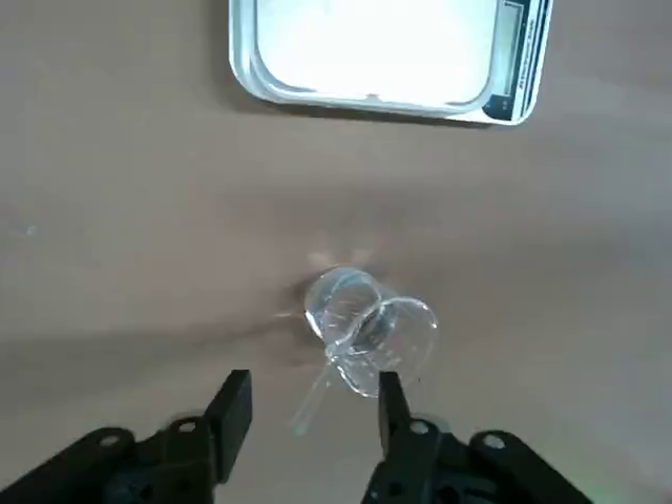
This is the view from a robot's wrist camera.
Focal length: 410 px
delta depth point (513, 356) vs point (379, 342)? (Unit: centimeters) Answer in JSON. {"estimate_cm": 9.4}
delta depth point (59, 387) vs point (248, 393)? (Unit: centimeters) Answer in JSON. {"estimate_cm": 7.9}
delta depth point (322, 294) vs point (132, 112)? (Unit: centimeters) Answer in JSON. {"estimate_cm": 5.6}
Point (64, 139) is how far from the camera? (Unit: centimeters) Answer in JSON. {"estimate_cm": 19.7}
